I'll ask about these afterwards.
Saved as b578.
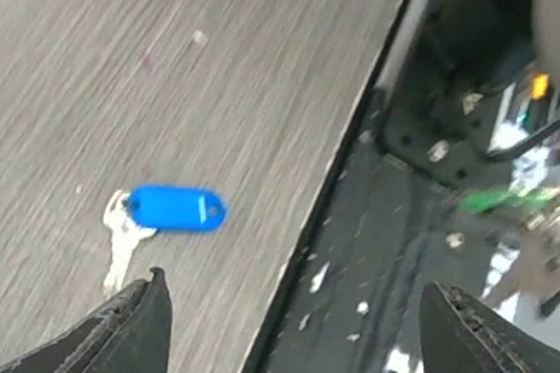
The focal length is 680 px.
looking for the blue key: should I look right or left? left
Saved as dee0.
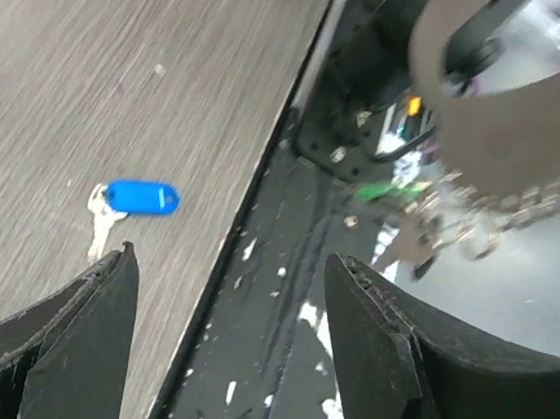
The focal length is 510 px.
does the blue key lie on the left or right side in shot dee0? left
